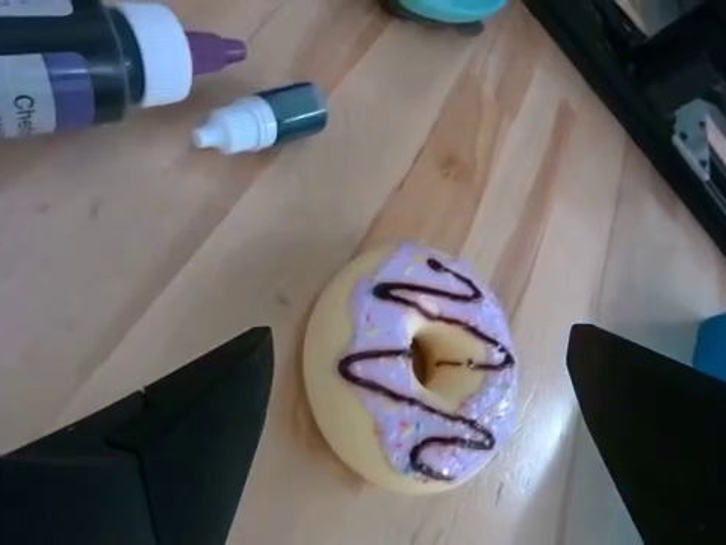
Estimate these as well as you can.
Input: Zoomed in at the top of this image and scrolling down, which of the donut @ column 409, row 350 or the small blue-capped bottle @ column 277, row 115 comes into view first?
Output: The small blue-capped bottle.
Input: From the camera's view, to catch the donut @ column 409, row 350 before it topples sideways into the small blue-capped bottle @ column 277, row 115, put the support on its left or right side?
Output: Left.
Input: If a horizontal line swept up the image from its bottom edge, which would it touch first, the donut @ column 409, row 350 or the small blue-capped bottle @ column 277, row 115?
Output: The donut.
Input: Suppose a bug flipped the camera feed horizontally. Would the donut @ column 409, row 350 then show up to the left or right of the small blue-capped bottle @ column 277, row 115?
Output: Left.
